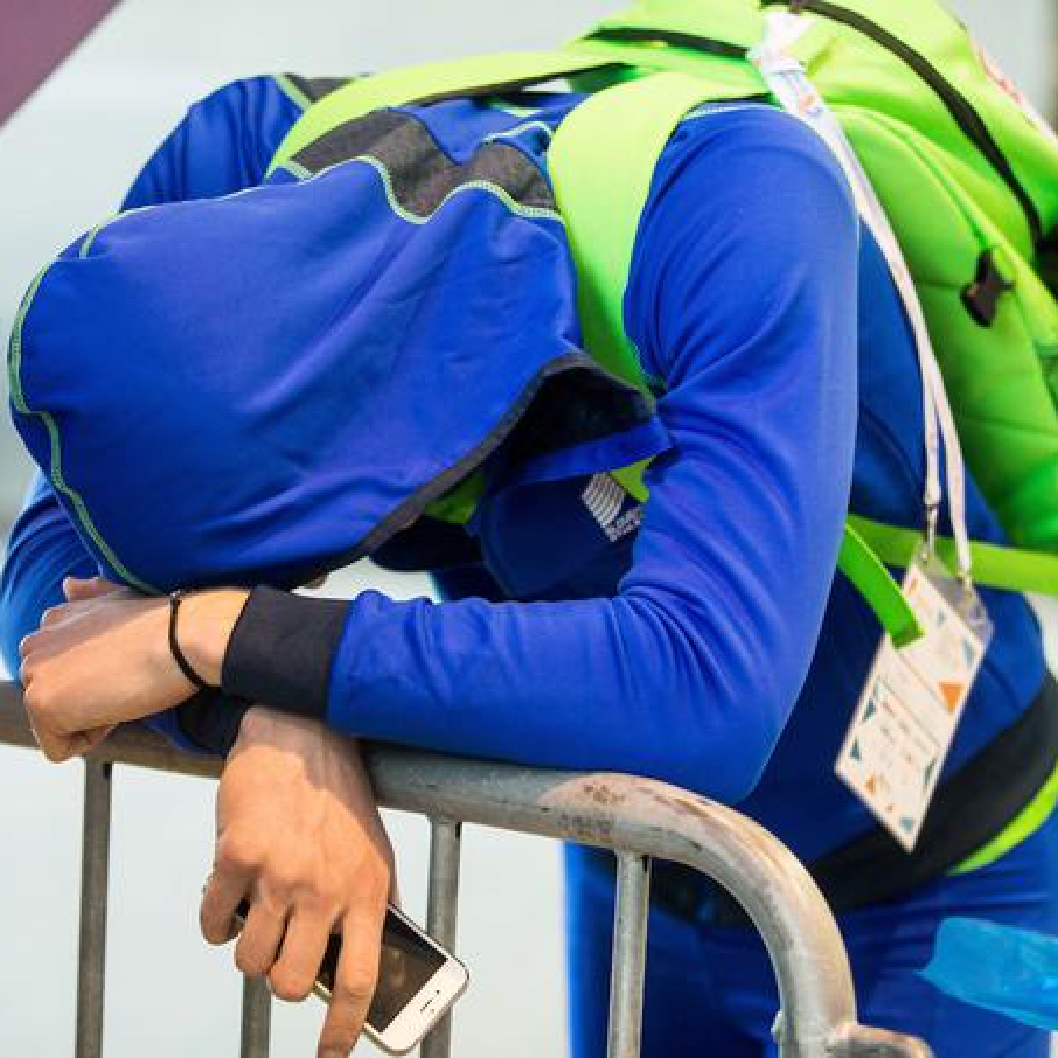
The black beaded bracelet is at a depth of 1.81 m.
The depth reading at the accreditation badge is 2.06 m.
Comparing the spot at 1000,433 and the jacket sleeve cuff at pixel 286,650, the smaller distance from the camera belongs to the jacket sleeve cuff at pixel 286,650.
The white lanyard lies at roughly 2.02 m from the camera.
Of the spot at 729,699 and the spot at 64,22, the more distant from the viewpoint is the spot at 64,22.
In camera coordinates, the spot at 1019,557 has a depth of 2.15 m.
